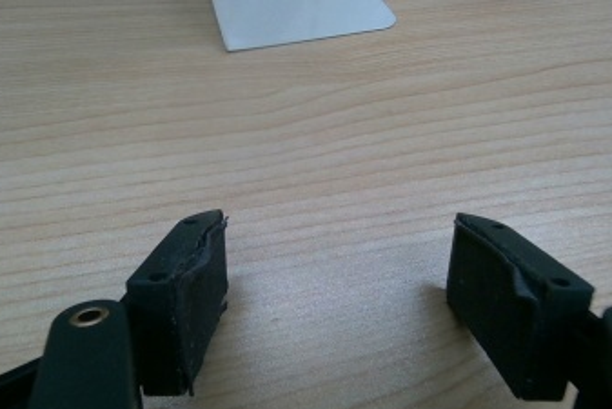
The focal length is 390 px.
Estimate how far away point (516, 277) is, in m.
0.070
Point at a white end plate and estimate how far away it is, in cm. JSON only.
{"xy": [260, 22], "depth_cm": 18.5}
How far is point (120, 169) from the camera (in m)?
0.132
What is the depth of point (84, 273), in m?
0.110
